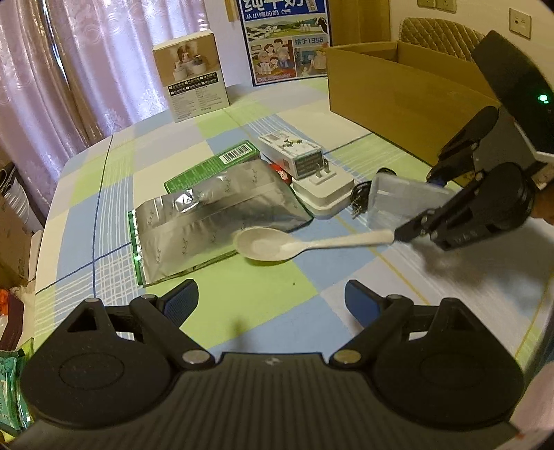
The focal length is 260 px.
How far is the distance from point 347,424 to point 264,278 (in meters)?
0.20

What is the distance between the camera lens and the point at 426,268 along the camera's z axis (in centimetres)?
20.9

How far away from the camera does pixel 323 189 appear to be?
0.27m

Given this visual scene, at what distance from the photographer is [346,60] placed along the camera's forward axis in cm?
34.1

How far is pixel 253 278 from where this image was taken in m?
0.23

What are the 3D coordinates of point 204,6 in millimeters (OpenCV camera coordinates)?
(-371, -1161, 1009)

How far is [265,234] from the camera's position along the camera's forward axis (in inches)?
10.01

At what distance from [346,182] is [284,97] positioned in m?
0.35

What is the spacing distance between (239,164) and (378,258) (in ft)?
0.57

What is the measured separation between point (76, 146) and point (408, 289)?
61.05 inches

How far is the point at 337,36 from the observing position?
0.70 m

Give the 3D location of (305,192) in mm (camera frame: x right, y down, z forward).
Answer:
(35, -30, 272)

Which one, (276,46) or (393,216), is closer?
(393,216)

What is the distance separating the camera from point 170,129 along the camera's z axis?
0.50 meters

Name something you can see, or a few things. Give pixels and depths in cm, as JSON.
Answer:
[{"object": "tabletop", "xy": [242, 304], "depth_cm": 21.6}, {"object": "case", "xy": [401, 204], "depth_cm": 21.2}, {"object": "foil pouch", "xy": [214, 225], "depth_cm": 23.8}, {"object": "white spoon", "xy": [277, 244], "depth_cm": 25.4}, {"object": "small printed box", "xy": [192, 76], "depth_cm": 46.2}, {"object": "poster", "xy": [285, 37], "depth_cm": 52.6}]

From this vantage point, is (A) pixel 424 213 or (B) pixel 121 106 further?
(B) pixel 121 106

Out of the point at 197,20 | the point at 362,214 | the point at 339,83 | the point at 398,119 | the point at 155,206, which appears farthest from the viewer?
the point at 197,20

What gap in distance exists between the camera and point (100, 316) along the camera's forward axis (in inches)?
2.83
